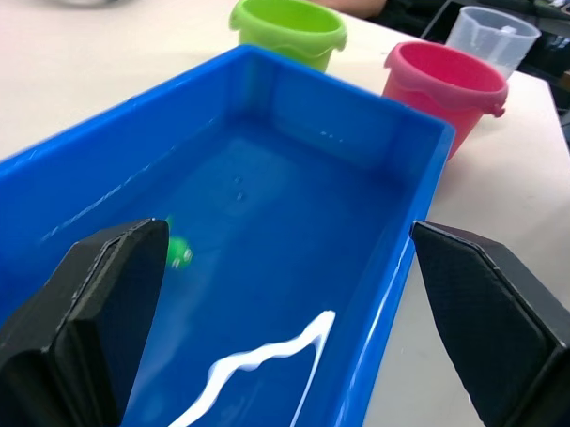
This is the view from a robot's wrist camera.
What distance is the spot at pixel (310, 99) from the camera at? approximately 11.9 inches
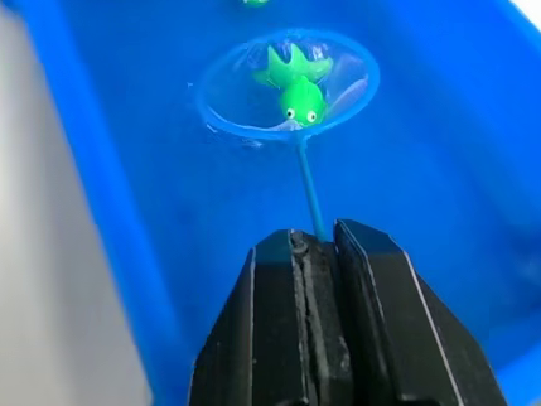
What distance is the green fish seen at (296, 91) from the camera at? approximately 7.6 inches
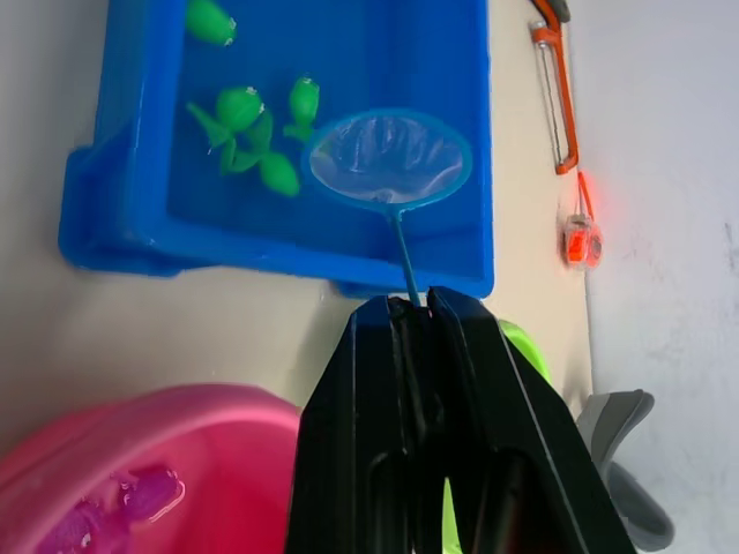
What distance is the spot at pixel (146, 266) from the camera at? approximately 7.0 inches
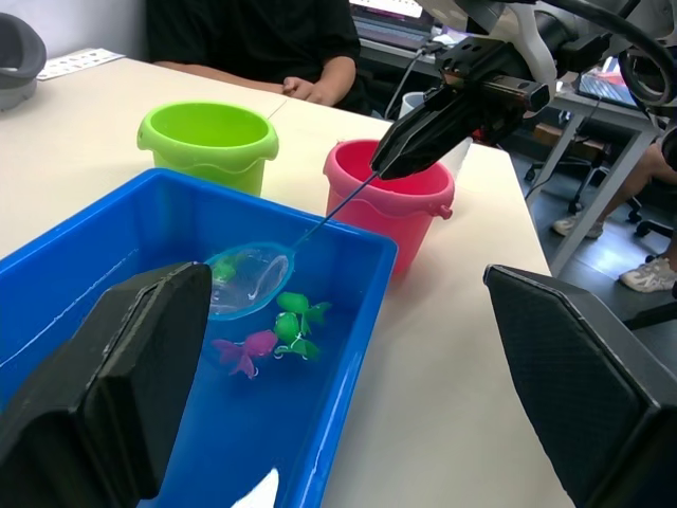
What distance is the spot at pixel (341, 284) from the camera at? approximately 11.3 inches
